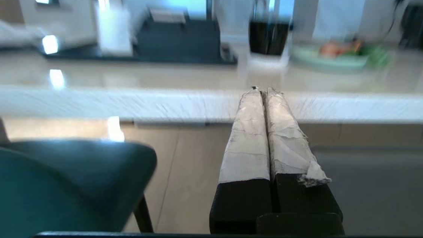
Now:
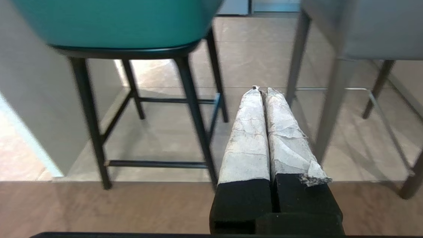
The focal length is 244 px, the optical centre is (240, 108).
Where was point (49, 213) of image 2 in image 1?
out of view
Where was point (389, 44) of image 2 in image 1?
out of view
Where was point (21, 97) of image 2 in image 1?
out of view
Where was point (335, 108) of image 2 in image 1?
out of view
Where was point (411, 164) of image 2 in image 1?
out of view
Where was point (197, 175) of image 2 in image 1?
out of view
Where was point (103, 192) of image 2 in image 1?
out of view
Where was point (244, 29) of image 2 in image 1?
[202, 143]
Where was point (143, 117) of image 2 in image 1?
out of view
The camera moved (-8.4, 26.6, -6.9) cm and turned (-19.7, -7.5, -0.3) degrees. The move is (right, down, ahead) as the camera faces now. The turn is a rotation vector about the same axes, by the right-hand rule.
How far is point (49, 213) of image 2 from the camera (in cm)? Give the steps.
In image 1: out of view, so can't triangulate
Depth by eye ≈ 82.1 cm
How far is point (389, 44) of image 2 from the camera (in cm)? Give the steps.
In image 1: out of view, so can't triangulate
Depth by eye ≈ 51.8 cm
